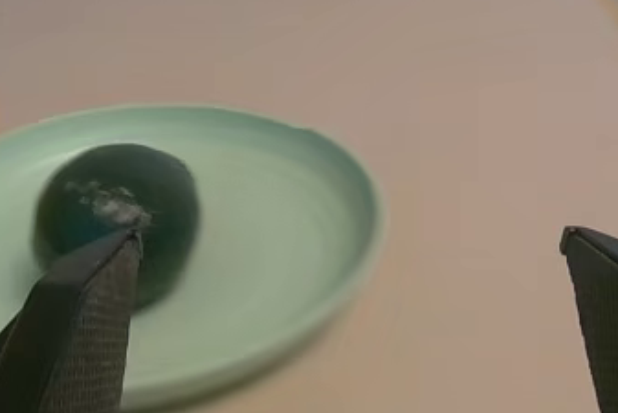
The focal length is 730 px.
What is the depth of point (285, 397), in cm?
23.2
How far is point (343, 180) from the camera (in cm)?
30.8
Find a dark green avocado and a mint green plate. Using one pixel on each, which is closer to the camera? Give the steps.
Dark green avocado: pixel (116, 188), depth ~ 24.1 cm
Mint green plate: pixel (292, 212), depth ~ 30.5 cm
Comparison: 24.1 < 30.5
Closer: dark green avocado
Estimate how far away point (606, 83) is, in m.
0.427
